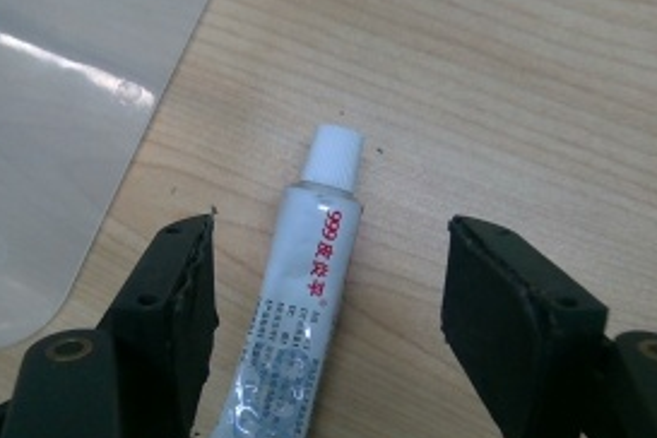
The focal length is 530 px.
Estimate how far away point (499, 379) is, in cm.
8.2
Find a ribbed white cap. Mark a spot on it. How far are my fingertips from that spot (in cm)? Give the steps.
Where the fingertips would meet: pixel (326, 251), depth ≈ 11.2 cm
Ribbed white cap: pixel (333, 155), depth ≈ 14.2 cm
Ahead = object depth − fingertip depth = 14.2 − 11.2 = 3.0 cm
Right of the fingertips ≈ 0.4 cm
Down from the fingertips ≈ -2.4 cm
Distance = √(ahead² + right² + down²) = √(3.0² + 0.4² + (-2.4)²) = 3.9 cm
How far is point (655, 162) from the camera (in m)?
0.15
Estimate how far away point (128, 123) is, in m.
0.16
